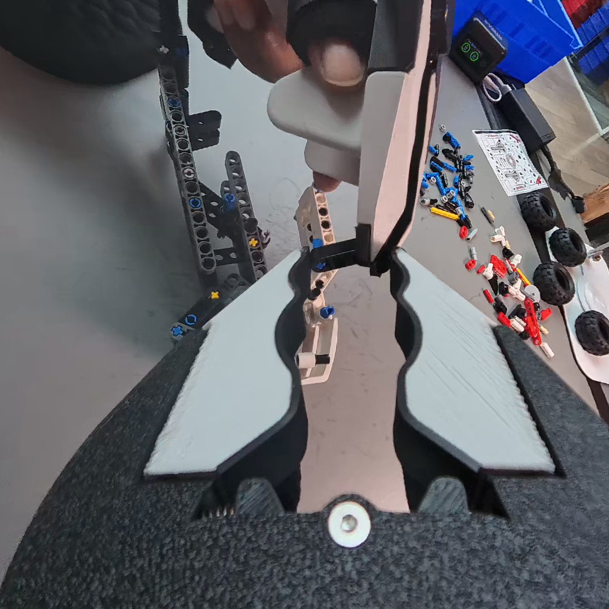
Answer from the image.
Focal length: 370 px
**Say whether pixel x=270, y=518 sits closer to the lens than pixel x=591, y=316 does. True or false?**
true

**Give the 3D distance separating pixel x=337, y=93 and pixel x=246, y=468. I need it in mm.**
My estimate is 129 mm.

**Measure pixel x=390, y=49 to pixel x=279, y=251, straight line. I need it in mm.**
Roughly 174 mm.

**What's the z-distance of pixel x=279, y=251 from the camera, in mm?**
Roughly 275 mm.

